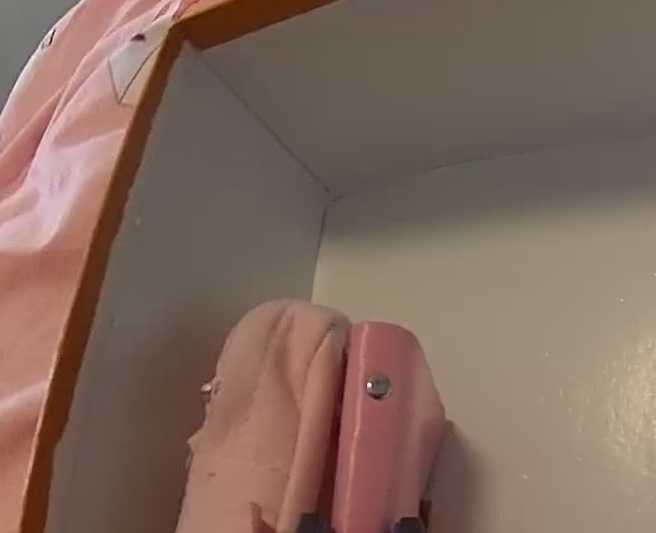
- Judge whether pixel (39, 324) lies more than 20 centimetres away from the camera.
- yep
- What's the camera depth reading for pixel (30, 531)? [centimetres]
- The camera is separated from pixel (30, 531) by 16.1 centimetres.
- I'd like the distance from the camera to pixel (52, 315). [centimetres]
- Along the camera's viewing axis, pixel (52, 315) is 29.4 centimetres out.
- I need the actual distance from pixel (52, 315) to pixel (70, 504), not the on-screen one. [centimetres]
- A straight line from pixel (52, 315) to pixel (70, 504) would be 13.4 centimetres long.
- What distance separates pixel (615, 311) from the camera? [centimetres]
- Pixel (615, 311) has a depth from the camera of 22.6 centimetres.
